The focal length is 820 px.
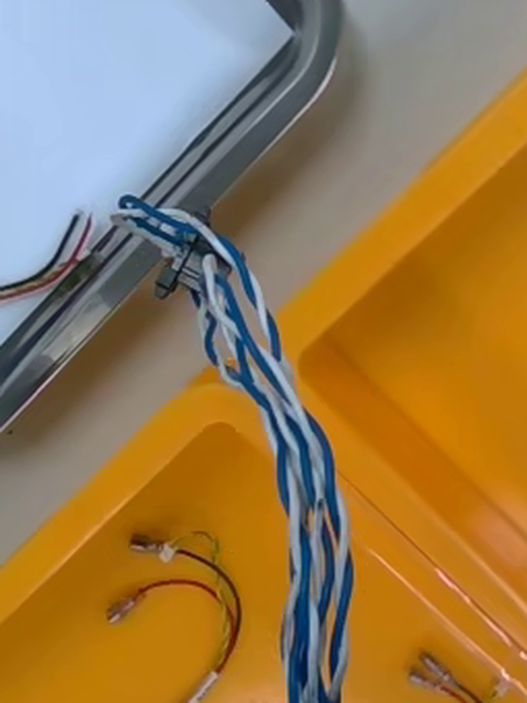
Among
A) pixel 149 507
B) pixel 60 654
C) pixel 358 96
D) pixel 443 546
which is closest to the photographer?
pixel 443 546

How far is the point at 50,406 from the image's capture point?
375 millimetres

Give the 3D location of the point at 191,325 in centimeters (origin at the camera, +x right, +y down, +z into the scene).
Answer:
(-3.1, -1.1, 35.7)

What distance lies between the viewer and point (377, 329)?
345 millimetres

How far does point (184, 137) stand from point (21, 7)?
7.8cm

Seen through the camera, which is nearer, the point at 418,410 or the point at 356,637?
the point at 418,410

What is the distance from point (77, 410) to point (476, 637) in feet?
0.650

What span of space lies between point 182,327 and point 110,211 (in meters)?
0.056

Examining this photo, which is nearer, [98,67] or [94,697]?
[98,67]

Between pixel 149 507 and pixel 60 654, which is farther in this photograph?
pixel 60 654

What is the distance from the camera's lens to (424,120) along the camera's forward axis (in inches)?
12.78

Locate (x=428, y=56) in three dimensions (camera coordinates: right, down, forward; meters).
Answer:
(0.064, -0.114, 0.319)

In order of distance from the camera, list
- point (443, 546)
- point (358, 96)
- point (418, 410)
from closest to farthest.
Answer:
point (443, 546) → point (358, 96) → point (418, 410)

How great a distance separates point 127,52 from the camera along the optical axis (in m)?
0.327

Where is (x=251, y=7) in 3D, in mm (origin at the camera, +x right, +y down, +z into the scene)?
(-4, -130, 318)

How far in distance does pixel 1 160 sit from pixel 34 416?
0.113 metres

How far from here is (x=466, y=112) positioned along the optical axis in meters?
0.322

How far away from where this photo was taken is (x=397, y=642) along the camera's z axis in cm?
38.2

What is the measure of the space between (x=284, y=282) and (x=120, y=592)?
0.170 metres

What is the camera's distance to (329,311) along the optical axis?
0.919 feet

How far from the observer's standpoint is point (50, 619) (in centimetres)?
40.0

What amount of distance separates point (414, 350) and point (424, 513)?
0.078 m

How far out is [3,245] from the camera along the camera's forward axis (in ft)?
1.157
